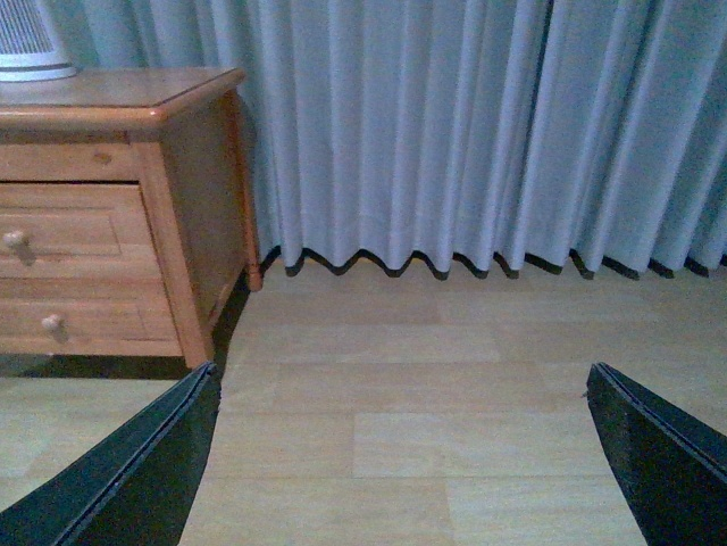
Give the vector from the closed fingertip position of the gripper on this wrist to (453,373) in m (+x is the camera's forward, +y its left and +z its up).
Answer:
(0.781, -0.167, -0.163)

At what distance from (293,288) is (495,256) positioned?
564 mm

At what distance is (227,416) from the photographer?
0.78 meters

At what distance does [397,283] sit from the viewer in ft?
3.75

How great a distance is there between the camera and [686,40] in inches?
34.22

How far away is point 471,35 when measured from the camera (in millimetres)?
861

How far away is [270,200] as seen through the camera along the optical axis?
3.588 feet

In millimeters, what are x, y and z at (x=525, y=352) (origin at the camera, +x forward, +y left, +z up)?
(930, -333, -152)

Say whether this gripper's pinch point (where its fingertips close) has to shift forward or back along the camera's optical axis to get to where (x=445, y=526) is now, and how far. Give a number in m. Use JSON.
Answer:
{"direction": "forward", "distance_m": 0.522}

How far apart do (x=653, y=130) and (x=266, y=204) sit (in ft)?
2.90

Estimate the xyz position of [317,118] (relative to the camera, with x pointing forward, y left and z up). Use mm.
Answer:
(973, 100, 344)

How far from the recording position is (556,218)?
3.576 ft

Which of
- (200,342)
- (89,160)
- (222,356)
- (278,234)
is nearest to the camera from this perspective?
(89,160)

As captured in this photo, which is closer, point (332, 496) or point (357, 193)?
point (332, 496)

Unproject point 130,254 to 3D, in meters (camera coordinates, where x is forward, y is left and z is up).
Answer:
(0.646, 0.336, 0.035)

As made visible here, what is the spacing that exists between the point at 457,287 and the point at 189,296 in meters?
0.67

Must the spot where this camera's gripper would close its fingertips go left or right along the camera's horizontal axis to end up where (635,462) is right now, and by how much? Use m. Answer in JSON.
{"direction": "right", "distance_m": 0.044}

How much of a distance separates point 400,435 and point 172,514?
71.6 cm

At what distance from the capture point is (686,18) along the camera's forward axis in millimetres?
851

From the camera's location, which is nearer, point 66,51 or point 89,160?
point 89,160

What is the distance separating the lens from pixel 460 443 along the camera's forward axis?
2.435 ft

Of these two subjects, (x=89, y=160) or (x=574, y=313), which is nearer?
(x=89, y=160)

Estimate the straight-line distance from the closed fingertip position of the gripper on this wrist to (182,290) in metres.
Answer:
0.64

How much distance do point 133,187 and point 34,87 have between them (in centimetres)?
26.6

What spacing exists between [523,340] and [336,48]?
70.2 centimetres

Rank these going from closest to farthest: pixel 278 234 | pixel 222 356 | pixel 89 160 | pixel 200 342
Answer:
pixel 89 160, pixel 200 342, pixel 222 356, pixel 278 234

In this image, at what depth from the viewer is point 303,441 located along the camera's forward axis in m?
0.74
